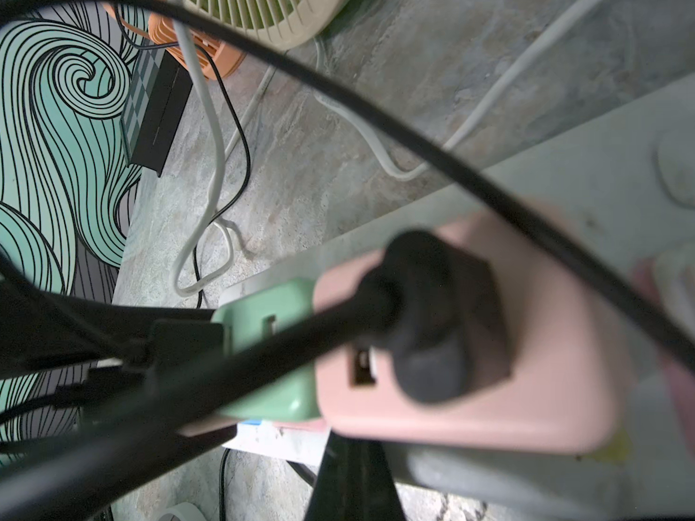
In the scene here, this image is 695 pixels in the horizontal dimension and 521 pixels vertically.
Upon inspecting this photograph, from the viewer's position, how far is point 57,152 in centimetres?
48.4

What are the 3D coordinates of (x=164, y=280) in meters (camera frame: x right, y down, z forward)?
(-0.208, 0.022, 0.359)

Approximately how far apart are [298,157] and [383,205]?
0.283ft

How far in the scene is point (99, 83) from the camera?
1.645 ft

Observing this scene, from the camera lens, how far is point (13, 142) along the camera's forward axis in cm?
45.0

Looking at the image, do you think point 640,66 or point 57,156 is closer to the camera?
point 640,66

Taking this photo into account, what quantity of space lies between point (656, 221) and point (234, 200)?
25.7 centimetres

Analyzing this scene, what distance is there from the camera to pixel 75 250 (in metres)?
0.52

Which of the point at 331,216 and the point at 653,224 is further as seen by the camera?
the point at 331,216

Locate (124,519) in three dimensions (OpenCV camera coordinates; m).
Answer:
(-0.229, 0.248, 0.326)

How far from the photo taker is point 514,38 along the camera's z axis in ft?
0.40

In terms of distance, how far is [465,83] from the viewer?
0.436 ft

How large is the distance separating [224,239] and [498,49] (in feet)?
0.74

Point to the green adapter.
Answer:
(295,305)

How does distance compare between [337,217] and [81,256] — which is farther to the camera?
[81,256]

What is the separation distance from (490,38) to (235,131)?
22.4 centimetres

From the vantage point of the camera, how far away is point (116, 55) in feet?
1.67

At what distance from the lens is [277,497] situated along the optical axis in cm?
17.5
